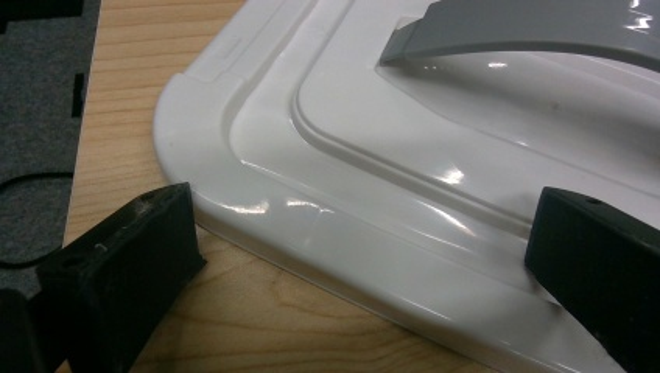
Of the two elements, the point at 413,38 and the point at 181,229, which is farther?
the point at 413,38

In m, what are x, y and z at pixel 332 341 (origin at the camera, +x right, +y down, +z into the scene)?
(0.001, 0.043, 0.094)

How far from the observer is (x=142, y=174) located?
11.3cm

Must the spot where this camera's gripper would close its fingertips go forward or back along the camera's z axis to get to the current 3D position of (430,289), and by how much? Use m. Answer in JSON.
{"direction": "back", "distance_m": 0.024}

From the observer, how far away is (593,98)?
127 millimetres

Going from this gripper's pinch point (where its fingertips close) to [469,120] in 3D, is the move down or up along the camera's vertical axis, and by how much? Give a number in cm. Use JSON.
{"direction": "up", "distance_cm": 3.1}

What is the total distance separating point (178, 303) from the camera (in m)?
0.096

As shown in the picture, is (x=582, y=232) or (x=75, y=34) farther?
(x=75, y=34)

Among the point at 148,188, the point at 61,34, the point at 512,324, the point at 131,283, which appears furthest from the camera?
the point at 61,34

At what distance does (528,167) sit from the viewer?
11.3cm

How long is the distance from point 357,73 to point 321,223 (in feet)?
0.200

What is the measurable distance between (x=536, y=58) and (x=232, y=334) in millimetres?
148

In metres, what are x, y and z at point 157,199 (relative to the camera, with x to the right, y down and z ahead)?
(-0.037, 0.003, 0.073)

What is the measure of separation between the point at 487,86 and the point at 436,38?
0.032 metres

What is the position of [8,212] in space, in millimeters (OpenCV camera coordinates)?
(-700, 55, 730)

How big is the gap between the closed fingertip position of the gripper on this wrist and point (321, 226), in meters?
0.022

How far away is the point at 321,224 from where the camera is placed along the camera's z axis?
0.313 feet

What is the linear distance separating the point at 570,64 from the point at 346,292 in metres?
0.126

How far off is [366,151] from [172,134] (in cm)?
6.1

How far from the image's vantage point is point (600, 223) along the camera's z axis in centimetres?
6.7

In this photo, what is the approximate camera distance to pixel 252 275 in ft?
0.330

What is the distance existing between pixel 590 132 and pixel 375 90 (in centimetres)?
8.0

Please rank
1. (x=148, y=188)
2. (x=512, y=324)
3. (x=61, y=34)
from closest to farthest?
1. (x=512, y=324)
2. (x=148, y=188)
3. (x=61, y=34)

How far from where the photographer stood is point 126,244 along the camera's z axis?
6.0 cm

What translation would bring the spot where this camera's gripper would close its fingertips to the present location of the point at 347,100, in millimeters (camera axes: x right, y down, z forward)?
(-3, -38, 6)

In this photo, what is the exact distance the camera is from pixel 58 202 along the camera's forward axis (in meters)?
0.744

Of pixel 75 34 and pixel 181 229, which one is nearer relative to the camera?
pixel 181 229
